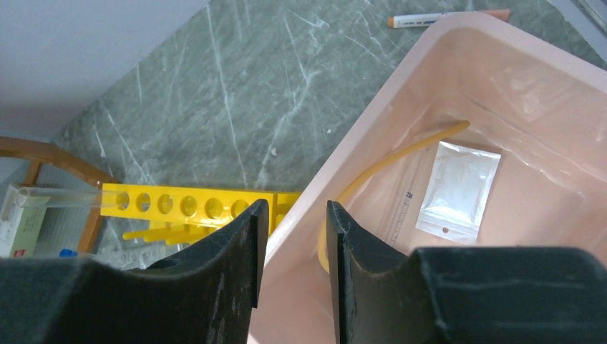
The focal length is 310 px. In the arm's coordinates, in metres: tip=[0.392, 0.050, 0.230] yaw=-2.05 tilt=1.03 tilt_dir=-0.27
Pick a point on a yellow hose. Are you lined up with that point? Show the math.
Yellow hose: pixel (420, 145)
Going straight down, the gripper lands at: (368, 208)
Offset right in the picture ≈ 0.058 m
Offset up in the picture ≈ 0.064 m
Picture right, in the arm's axes = (cos(yaw), sin(yaw)) = (cos(-2.05), sin(-2.05)) = (-0.461, -0.887)
Picture up, in the arm's axes = (-sin(yaw), cos(yaw)) = (0.887, -0.461)
Move = offset right × picture right + offset up × picture up = 0.058 × (-0.461, -0.887) + 0.064 × (0.887, -0.461) = (0.030, -0.081) m
New position = tip + move = (0.392, 0.050) + (0.030, -0.081) = (0.422, -0.031) m
Distance to move = √(0.030² + (-0.081)²) = 0.086 m
Lined up (within 0.02 m)? 0.086 ≥ 0.02, so no
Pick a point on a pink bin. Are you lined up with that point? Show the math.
Pink bin: pixel (481, 74)
Going straight down, the gripper lands at: (368, 208)
Offset right in the picture ≈ 0.108 m
Offset up in the picture ≈ 0.107 m
Picture right, in the arm's axes = (cos(yaw), sin(yaw)) = (cos(-2.05), sin(-2.05)) = (-0.461, -0.887)
Picture up, in the arm's axes = (-sin(yaw), cos(yaw)) = (0.887, -0.461)
Move = offset right × picture right + offset up × picture up = 0.108 × (-0.461, -0.887) + 0.107 × (0.887, -0.461) = (0.045, -0.145) m
New position = tip + move = (0.392, 0.050) + (0.045, -0.145) = (0.437, -0.095) m
Distance to move = √(0.045² + (-0.145)²) = 0.152 m
Lined up (within 0.02 m)? 0.152 ≥ 0.02, so no
